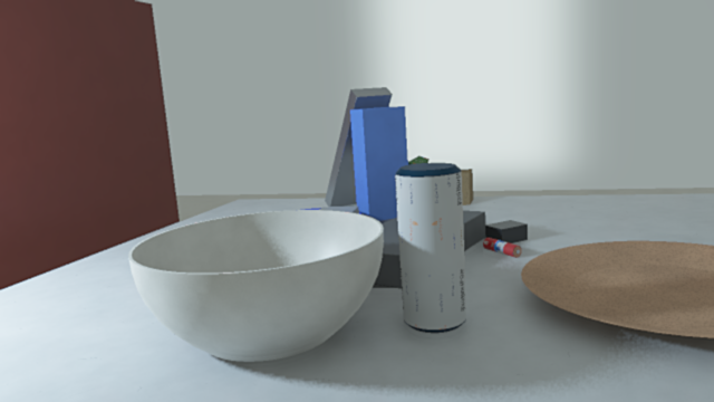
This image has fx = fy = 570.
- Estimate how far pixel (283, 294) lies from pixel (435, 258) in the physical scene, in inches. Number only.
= 5.1
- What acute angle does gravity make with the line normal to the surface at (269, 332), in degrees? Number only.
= 59
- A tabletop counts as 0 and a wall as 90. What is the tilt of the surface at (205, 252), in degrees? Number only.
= 73
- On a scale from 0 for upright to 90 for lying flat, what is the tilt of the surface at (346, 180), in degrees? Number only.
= 34
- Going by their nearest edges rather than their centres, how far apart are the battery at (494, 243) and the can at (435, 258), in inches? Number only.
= 6.8
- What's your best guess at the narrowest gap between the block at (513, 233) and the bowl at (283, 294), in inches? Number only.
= 9.5
